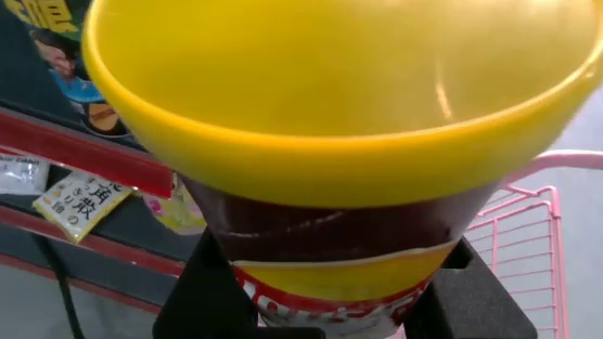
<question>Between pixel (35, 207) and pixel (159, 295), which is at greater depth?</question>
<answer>pixel (159, 295)</answer>
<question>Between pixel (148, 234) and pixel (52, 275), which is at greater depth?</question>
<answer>pixel (52, 275)</answer>
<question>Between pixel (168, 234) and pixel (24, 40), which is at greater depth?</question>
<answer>pixel (168, 234)</answer>
